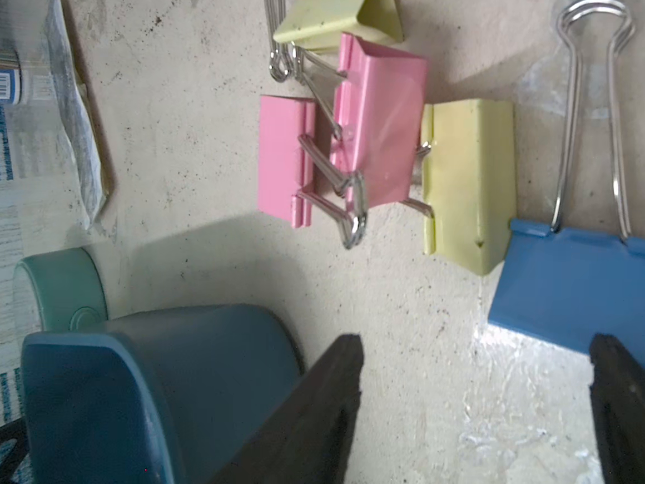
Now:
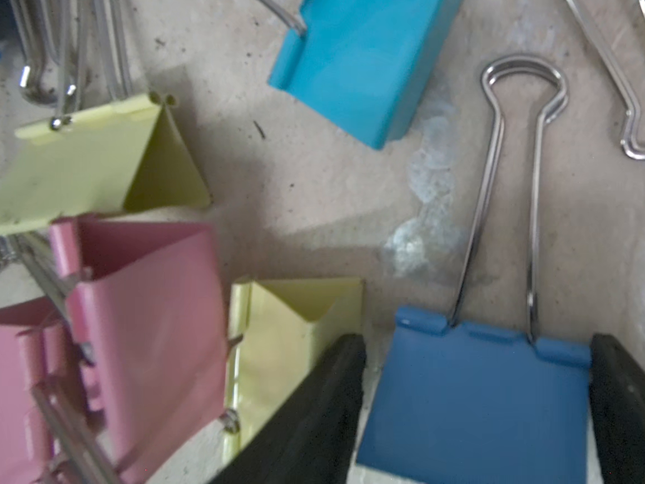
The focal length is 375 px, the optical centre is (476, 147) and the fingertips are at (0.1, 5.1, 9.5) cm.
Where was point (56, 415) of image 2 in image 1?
[317, 154]
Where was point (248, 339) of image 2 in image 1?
[433, 149]
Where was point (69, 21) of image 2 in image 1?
out of view
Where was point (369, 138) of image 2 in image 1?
out of view
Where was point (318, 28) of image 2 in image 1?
out of view
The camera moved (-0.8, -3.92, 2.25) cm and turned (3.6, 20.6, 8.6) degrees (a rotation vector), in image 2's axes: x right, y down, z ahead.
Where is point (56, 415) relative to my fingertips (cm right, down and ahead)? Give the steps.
In image 1: (317, 154)
Lens distortion: small, but non-square pixels can throw off triangulation
Estimated depth ≈ 9.3 cm
Right of the camera ≈ -10.4 cm
Down from the camera ≈ 6.2 cm
Offset = (right, down, depth) - fingertips = (-10.4, 6.2, 9.3) - (0.1, 5.1, 9.5) = (-10.5, 1.1, -0.2) cm
If I closed now, would that point be between the fingertips? no
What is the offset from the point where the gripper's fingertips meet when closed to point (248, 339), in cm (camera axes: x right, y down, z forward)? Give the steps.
In image 1: (433, 149)
Lens distortion: small, but non-square pixels can throw off triangulation
Estimated depth ≈ 9.8 cm
Right of the camera ≈ -6.0 cm
Down from the camera ≈ 4.7 cm
Offset = (right, down, depth) - fingertips = (-6.0, 4.7, 9.8) - (0.1, 5.1, 9.5) = (-6.1, -0.4, 0.3) cm
If I closed now, would that point be between the fingertips? no
